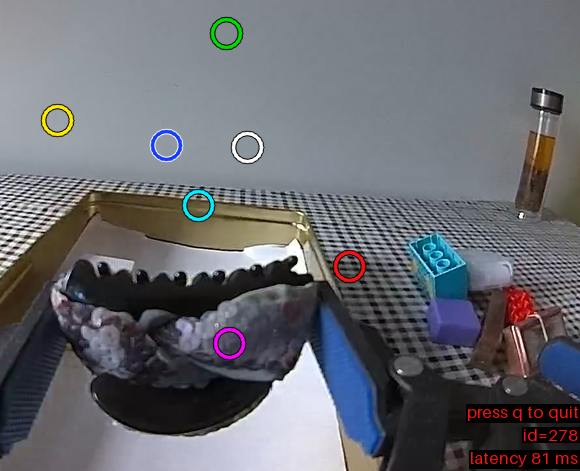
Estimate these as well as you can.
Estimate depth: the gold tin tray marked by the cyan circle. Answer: 34.1 cm
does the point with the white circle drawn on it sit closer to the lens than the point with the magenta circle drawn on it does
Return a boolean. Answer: False
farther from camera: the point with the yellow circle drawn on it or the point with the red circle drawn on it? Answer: The point with the yellow circle drawn on it
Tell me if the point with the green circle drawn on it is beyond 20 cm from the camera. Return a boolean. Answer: True
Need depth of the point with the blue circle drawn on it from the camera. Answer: 51.7 cm
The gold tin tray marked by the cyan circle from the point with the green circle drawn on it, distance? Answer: 27.1 cm
